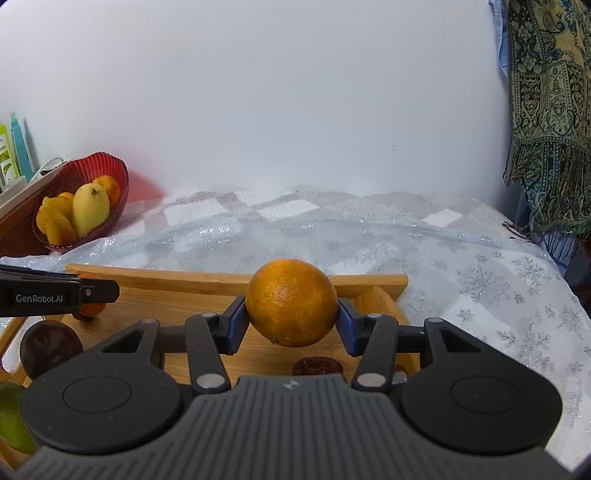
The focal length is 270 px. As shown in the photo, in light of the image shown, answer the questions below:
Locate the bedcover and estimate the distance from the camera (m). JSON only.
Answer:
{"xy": [406, 240], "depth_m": 0.304}

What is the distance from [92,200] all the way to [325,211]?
358 mm

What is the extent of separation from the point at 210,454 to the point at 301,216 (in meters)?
0.357

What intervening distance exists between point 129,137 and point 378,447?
0.607 meters

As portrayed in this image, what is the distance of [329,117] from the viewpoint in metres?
0.428

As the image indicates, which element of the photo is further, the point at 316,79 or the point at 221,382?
the point at 316,79

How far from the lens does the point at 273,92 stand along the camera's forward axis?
16.20 inches

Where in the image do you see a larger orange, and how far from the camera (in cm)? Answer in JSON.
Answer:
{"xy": [292, 302], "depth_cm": 11.5}

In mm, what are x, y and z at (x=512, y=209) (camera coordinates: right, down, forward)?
(482, -57, 459)

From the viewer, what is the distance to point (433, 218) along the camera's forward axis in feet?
1.170

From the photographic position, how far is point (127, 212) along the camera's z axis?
46.6 centimetres

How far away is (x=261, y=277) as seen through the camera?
0.413ft

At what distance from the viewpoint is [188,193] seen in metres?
0.530

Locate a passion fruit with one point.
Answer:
(48, 345)

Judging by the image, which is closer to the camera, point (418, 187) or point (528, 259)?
point (528, 259)

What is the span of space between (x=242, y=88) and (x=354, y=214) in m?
0.280

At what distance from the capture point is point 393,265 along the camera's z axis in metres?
0.268

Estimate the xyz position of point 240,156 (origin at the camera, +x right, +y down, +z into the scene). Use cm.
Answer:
(-9.6, -14.5, 47.9)

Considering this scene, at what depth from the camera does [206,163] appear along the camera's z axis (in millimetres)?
493
